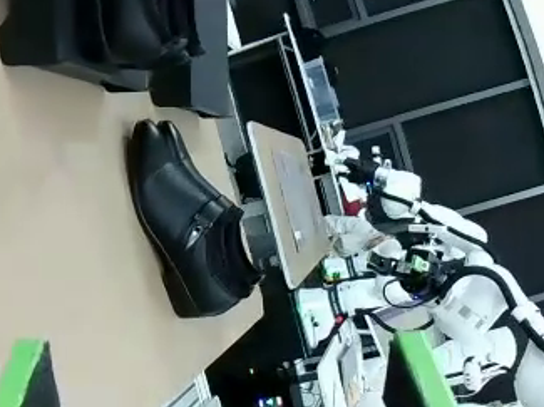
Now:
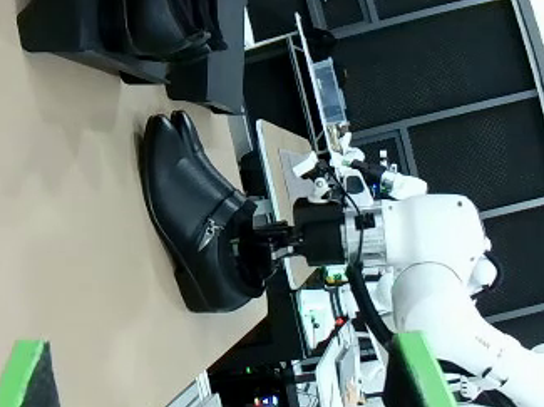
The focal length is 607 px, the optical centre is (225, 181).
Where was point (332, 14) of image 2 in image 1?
[320, 13]
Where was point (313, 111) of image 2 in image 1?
[306, 110]
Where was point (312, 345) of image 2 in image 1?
[312, 344]
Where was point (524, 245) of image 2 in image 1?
[522, 235]
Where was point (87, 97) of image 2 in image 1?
[70, 108]
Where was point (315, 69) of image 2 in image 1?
[306, 68]
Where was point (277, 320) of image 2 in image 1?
[275, 320]
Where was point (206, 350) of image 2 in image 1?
[203, 353]
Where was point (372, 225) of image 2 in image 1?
moved
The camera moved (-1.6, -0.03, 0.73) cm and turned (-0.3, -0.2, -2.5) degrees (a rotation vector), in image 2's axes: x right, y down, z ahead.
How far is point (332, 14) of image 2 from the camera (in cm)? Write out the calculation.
In image 1: (320, 13)
Lens distortion: too large to triangulate
Depth by eye ≈ 511.0 cm
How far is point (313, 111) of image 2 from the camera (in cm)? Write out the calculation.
In image 1: (306, 110)
Lens distortion: small
Corrected for the turn = (306, 110) rotated by (0.3, 0.2, 2.5) degrees = (311, 110)
Parallax in x = 311 - 313 = -2 px, too small to triangulate
Depth by eye ≈ 493.7 cm
